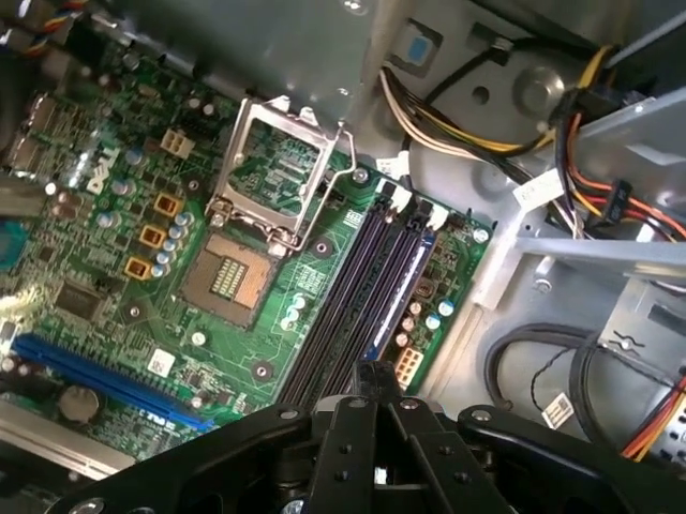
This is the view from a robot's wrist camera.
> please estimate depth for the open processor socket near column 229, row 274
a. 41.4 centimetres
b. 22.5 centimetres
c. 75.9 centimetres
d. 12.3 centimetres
b
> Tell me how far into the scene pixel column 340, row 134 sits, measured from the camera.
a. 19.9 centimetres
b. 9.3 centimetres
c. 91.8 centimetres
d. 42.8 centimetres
a
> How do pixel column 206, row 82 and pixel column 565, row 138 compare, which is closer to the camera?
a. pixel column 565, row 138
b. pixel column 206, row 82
a
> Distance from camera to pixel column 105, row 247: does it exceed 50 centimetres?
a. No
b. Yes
a
